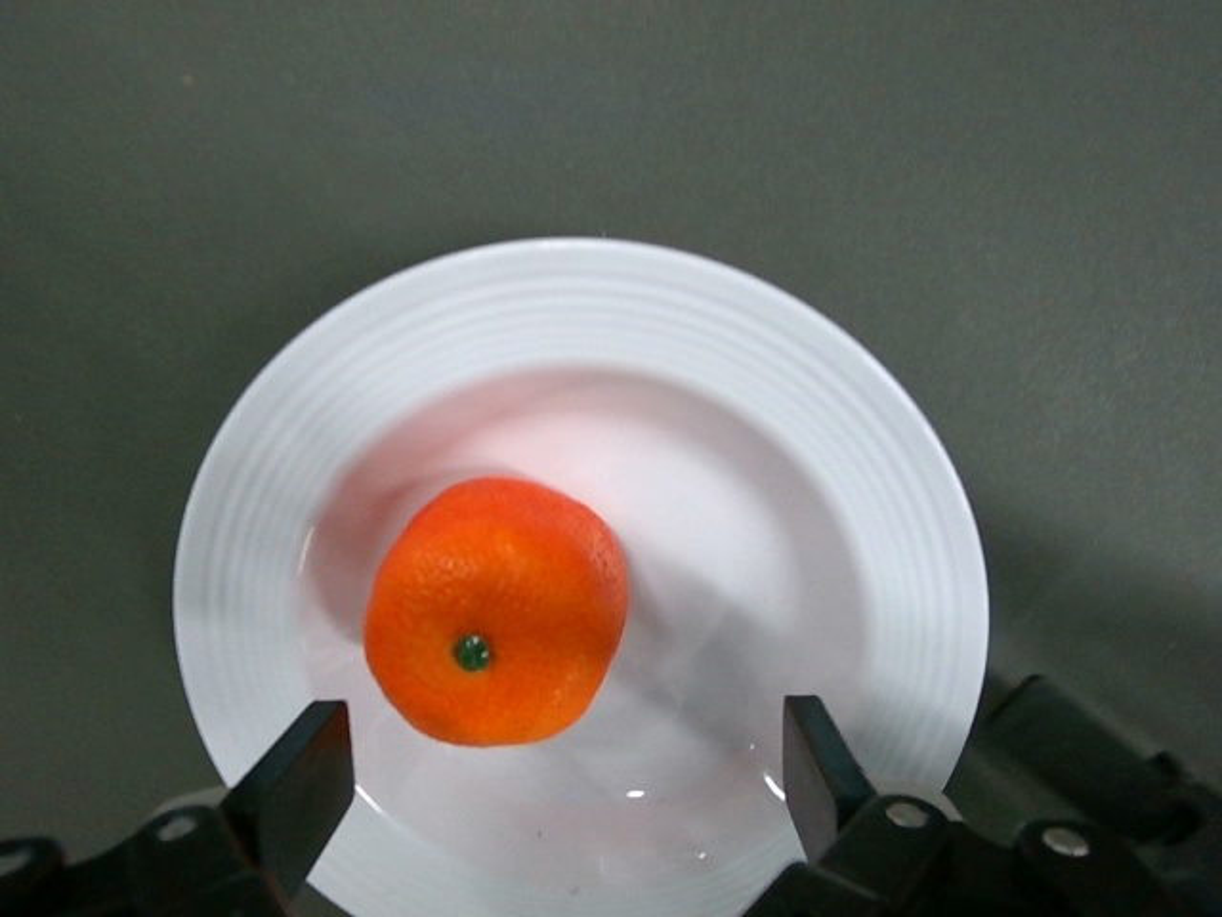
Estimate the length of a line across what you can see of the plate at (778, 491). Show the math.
Actual size ≈ 21.5 cm
Edges: (176, 577), (984, 577)
Size in the image = 984 − 176 = 808 px
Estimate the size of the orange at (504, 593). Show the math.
Actual size ≈ 6.9 cm
Edges: (441, 740), (549, 489)
Size in the image = √((549 − 441)² + (740 − 489)²) = 273 px
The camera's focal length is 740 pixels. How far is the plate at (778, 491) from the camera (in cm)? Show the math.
Depth = focal length × actual size / size in the image = 740 × 21.5 / 808 = 19.7 cm
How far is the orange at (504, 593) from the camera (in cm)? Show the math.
Depth = focal length × actual size / size in the image = 740 × 6.9 / 273 = 18.7 cm
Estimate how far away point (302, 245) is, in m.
0.208
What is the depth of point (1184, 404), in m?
0.211
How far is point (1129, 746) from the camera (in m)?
0.214
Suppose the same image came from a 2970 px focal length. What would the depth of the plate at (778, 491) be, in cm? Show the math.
Depth = focal length × actual size / size in the image = 2970 × 21.5 / 808 = 79.0 cm
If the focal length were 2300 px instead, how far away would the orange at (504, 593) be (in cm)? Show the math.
Depth = focal length × actual size / size in the image = 2300 × 6.9 / 273 = 58.1 cm
